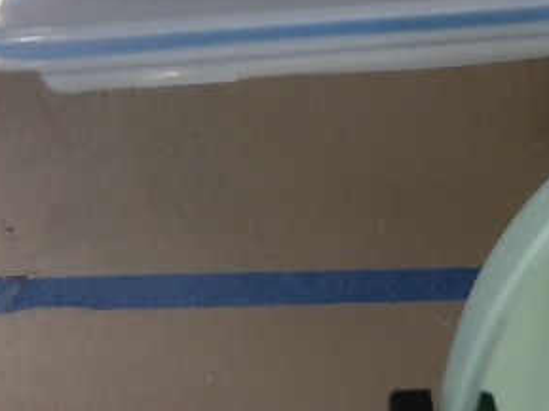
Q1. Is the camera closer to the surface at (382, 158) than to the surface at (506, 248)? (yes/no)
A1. No.

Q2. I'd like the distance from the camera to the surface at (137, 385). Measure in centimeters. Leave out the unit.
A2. 27

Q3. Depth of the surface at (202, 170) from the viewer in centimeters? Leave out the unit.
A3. 25

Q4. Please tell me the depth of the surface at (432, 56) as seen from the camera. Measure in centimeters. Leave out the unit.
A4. 20

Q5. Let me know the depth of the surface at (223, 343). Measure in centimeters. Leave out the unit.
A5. 26

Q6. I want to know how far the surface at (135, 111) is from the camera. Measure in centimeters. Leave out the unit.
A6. 24

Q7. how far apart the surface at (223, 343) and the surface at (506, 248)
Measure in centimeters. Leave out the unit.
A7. 12

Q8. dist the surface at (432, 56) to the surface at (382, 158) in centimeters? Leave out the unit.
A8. 5

